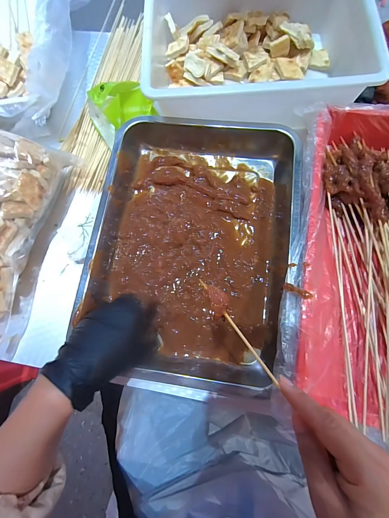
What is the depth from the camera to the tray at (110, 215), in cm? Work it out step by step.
Opposite edges: (214, 122), (166, 380)
Actual size across the line of sight ≈ 35.9 cm
Size in the image = √((214 − 166)² + (380 − 122)²) = 262 px
Focal length ≈ 250 px
Distance from the camera = focal length × actual size ÷ size in the image = 250 × 35.9 ÷ 262 = 34.3 cm
